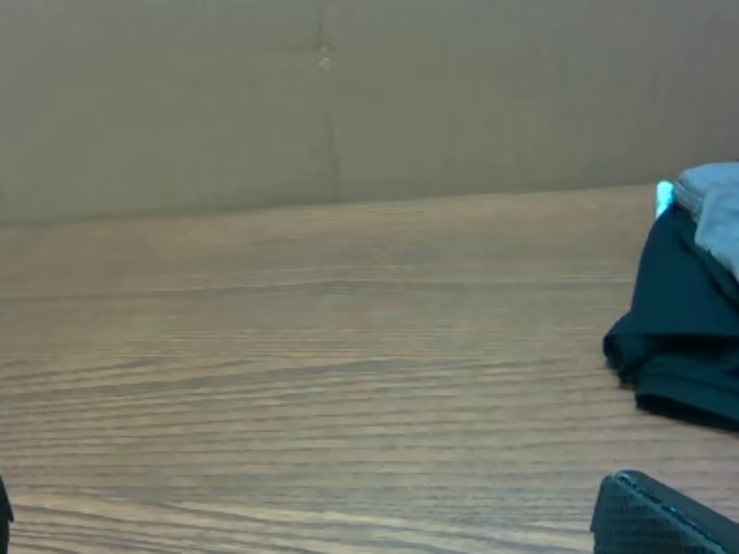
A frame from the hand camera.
[request] Report fingertip-to-black garment at (x=689, y=345) range. In centimetres, please.
[reply] The fingertips are 32.2 cm from the black garment at (x=689, y=345).
